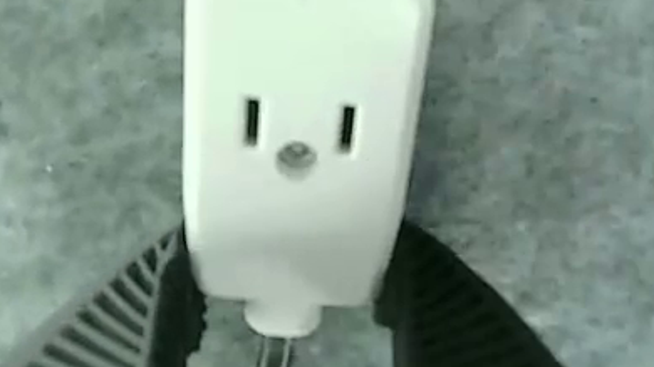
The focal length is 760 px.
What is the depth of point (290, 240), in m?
0.105
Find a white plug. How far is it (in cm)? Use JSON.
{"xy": [307, 36], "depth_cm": 9.3}
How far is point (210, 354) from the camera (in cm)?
13.0
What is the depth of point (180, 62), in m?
0.122
